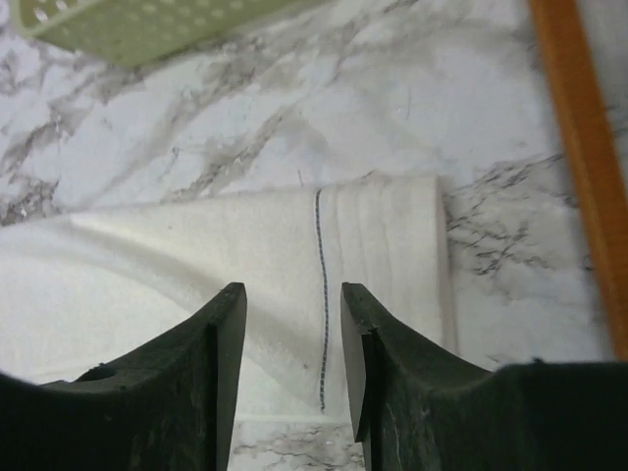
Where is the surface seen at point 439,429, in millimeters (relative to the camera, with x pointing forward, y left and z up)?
(50, -15, -23)

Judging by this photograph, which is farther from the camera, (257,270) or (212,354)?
(257,270)

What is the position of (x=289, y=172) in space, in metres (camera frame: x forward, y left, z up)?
(0.284, 0.016, 0.042)

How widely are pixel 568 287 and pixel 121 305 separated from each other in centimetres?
30.9

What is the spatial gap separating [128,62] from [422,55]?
0.222 metres

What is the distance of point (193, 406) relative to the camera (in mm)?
78

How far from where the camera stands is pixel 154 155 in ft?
1.084

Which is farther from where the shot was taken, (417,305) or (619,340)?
(417,305)

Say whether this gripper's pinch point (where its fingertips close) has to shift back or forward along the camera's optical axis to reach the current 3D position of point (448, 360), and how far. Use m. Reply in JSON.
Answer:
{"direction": "back", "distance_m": 0.068}

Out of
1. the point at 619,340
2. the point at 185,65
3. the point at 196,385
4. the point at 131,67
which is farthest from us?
the point at 131,67

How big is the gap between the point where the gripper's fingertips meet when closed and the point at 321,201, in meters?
0.132

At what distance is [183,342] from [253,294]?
0.203 metres

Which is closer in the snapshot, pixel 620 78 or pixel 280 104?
pixel 620 78

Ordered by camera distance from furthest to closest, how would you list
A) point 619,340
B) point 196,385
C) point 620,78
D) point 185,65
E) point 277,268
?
1. point 185,65
2. point 277,268
3. point 620,78
4. point 619,340
5. point 196,385

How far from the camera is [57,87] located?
1.240 feet

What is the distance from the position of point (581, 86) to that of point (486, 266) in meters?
0.099

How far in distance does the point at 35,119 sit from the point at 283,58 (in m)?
0.257

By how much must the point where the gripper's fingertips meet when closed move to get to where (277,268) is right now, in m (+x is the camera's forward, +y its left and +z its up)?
(0.137, 0.018, -0.003)

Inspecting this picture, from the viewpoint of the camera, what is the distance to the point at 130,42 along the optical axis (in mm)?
299

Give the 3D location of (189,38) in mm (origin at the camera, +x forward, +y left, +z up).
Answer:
(307, 90, 142)

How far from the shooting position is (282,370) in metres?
0.283

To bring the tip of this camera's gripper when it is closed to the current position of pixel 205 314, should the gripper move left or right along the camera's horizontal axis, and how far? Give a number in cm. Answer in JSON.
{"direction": "left", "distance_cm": 2.1}

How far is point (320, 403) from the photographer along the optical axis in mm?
272

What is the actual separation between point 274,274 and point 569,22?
0.701ft

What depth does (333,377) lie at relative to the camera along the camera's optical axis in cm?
26.8

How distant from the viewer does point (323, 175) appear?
274 mm

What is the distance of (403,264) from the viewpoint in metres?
0.250
